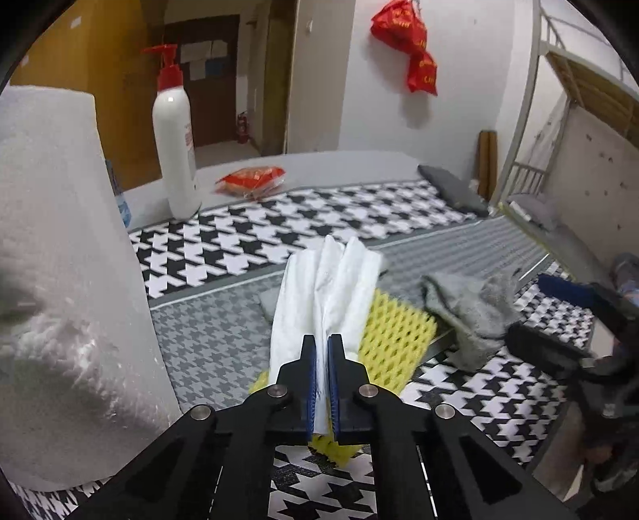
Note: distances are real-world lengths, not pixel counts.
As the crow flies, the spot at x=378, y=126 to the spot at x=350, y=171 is 1.107 meters.
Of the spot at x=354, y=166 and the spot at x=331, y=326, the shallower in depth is the spot at x=331, y=326.
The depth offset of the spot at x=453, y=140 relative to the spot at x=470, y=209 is 1.205 meters.
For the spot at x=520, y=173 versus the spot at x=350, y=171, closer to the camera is the spot at x=350, y=171.
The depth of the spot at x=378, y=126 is 1.247 meters.
